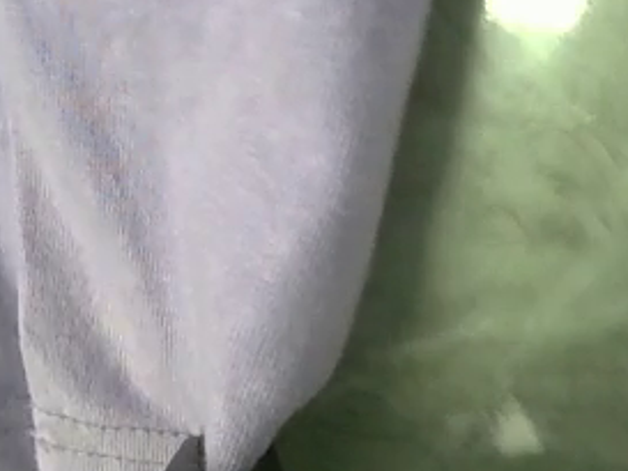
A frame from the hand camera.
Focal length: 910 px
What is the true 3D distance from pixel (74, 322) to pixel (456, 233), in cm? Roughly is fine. Roughly 7 centimetres.
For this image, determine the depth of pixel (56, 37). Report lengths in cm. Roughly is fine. Looks like 13 centimetres.
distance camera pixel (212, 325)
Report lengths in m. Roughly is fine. About 0.13 metres.
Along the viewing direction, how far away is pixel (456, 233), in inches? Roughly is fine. Estimated at 4 inches.
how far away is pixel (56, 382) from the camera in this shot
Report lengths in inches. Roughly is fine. Estimated at 6 inches.
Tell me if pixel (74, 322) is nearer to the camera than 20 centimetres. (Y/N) Y
